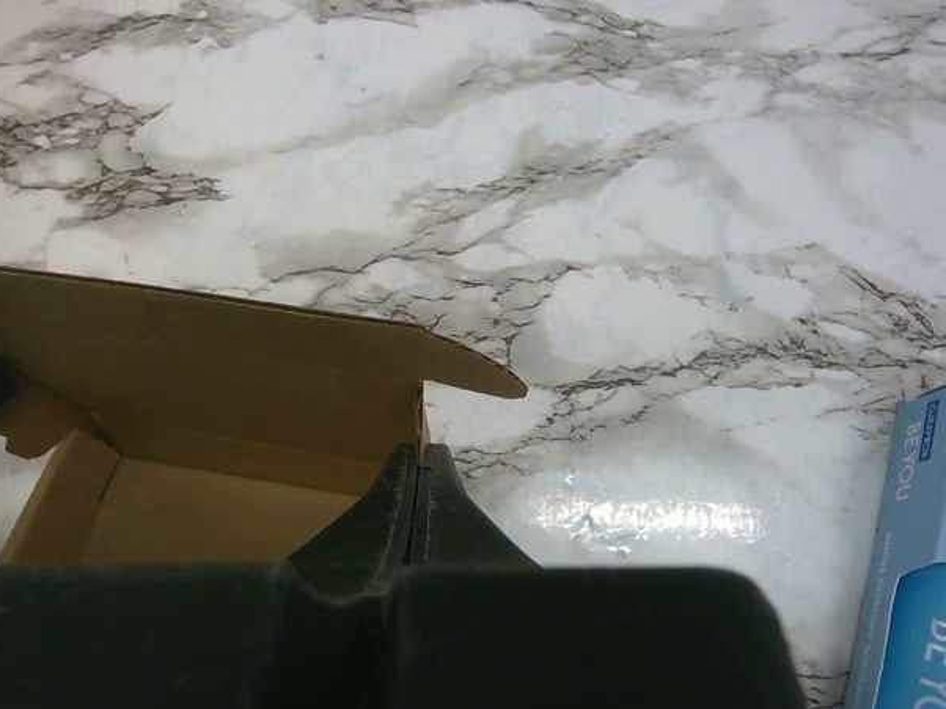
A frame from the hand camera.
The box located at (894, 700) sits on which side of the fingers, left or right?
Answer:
right
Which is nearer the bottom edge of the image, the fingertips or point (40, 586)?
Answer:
point (40, 586)
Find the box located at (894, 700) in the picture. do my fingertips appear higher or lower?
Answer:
higher
